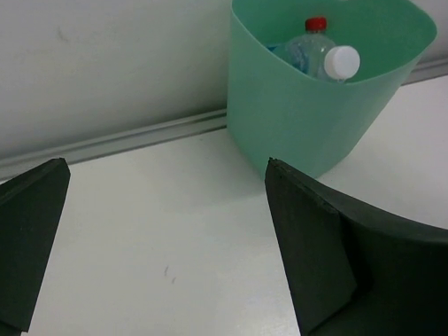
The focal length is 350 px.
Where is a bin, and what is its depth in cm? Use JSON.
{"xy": [294, 118], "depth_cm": 42.1}
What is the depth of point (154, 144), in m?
0.629
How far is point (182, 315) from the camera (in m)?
0.453
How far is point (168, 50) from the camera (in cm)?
57.0
